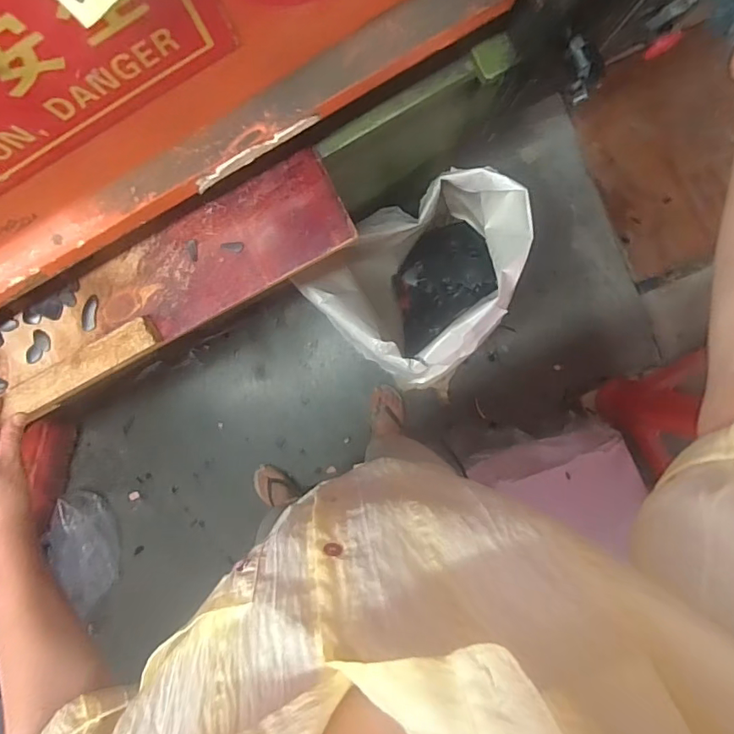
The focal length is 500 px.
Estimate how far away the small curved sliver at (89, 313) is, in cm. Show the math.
Endpoints: (92, 295), (88, 331)
Actual size ≈ 3.8 cm
Apparent size = √((92 − 88)² + (331 − 295)²) = 36 px
Depth = focal length × actual size / apparent size = 500 × 3.8 / 36 = 52.8 cm
